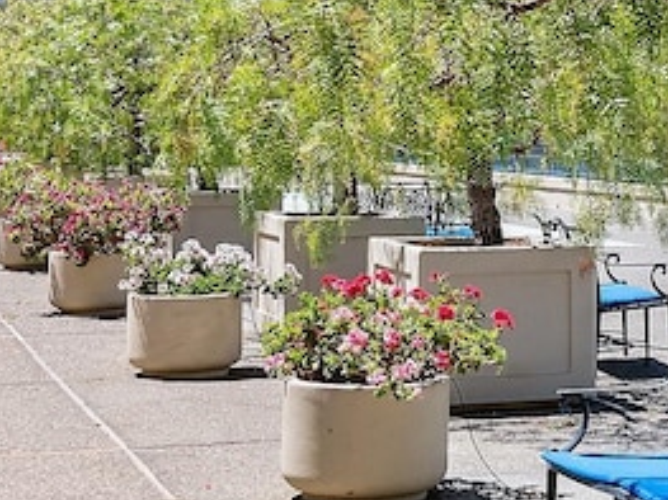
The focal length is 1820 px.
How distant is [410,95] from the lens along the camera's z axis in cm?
696

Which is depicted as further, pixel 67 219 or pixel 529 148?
pixel 67 219

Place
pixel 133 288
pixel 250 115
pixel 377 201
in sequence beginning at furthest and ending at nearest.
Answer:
pixel 377 201
pixel 133 288
pixel 250 115

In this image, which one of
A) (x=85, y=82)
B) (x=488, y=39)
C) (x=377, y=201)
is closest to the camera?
(x=488, y=39)

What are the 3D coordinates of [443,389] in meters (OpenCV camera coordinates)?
(0.48, 0.62, 8.04)

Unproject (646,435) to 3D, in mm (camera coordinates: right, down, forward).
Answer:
(1715, 1018, 9921)

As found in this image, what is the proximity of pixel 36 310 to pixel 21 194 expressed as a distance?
8.19ft

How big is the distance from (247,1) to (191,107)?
2.68m

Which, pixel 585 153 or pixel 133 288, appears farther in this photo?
pixel 133 288

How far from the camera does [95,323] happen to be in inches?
612

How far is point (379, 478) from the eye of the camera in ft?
25.9

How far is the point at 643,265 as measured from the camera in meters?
21.3

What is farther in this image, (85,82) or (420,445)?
(85,82)

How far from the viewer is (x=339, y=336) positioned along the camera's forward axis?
8.12 meters

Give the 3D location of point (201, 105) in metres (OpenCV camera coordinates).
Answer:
(-0.78, -0.85, 10.78)

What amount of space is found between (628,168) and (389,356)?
269 cm

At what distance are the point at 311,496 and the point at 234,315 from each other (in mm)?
4236

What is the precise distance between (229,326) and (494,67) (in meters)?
5.55

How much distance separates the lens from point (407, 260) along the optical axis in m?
11.0

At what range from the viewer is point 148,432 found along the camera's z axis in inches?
397

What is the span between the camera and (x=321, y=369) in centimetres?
806

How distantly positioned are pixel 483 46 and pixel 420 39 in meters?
0.25

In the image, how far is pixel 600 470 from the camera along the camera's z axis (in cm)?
615
